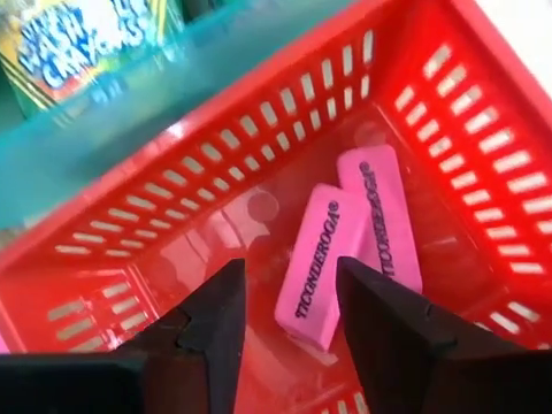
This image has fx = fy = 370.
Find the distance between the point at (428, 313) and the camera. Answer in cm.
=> 7.1
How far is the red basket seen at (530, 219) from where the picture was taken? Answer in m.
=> 0.109
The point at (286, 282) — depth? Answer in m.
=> 0.131
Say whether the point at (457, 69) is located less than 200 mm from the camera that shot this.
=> yes
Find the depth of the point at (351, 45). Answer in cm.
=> 10.3
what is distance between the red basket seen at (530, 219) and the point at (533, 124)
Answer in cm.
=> 3.2
